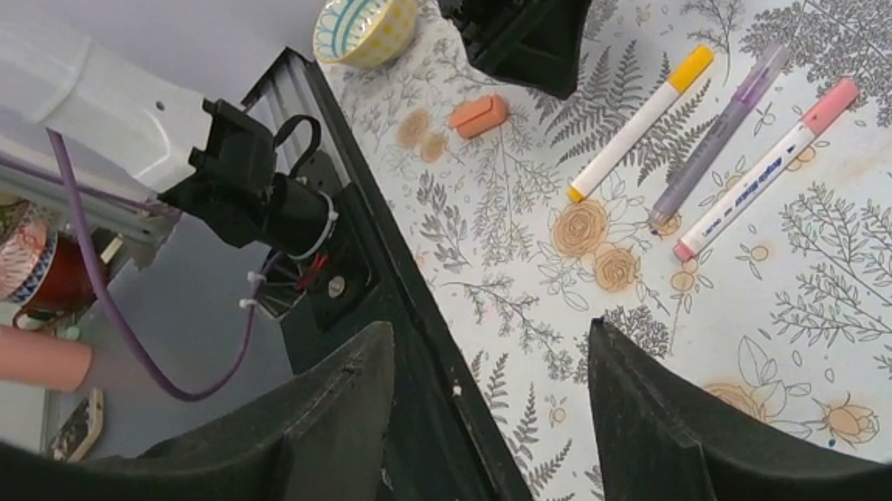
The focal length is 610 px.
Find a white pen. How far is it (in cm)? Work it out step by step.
Pixel: (843, 93)
Edge pixels: (678, 257), (854, 83)
Size in the image = sqrt((854 - 678)^2 + (257 - 83)^2) = 247 px
Physical size ≈ 12.3 cm
Depth = focal length * physical size / size in the image = 610 * 12.3 / 247 = 30.4 cm
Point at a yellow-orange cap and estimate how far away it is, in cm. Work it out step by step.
Pixel: (694, 64)
Edge pixels: (673, 86), (709, 50)
Size in the image = sqrt((709 - 673)^2 + (86 - 50)^2) = 51 px
Physical size ≈ 3.1 cm
Depth = focal length * physical size / size in the image = 610 * 3.1 / 51 = 37.1 cm
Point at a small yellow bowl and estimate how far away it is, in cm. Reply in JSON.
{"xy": [349, 17], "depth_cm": 61.3}
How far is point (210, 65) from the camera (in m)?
0.721
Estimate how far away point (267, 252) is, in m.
0.610
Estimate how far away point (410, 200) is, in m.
0.499
